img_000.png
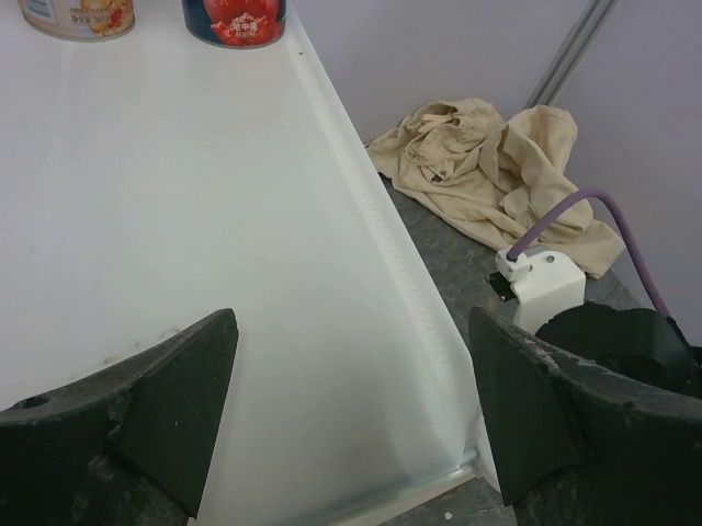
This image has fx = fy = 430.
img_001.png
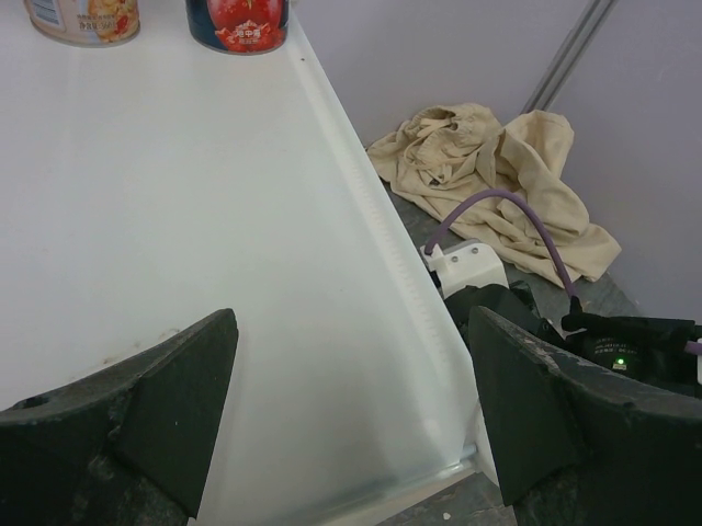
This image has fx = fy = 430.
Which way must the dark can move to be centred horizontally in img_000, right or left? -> Right.
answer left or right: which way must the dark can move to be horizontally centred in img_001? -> Right.
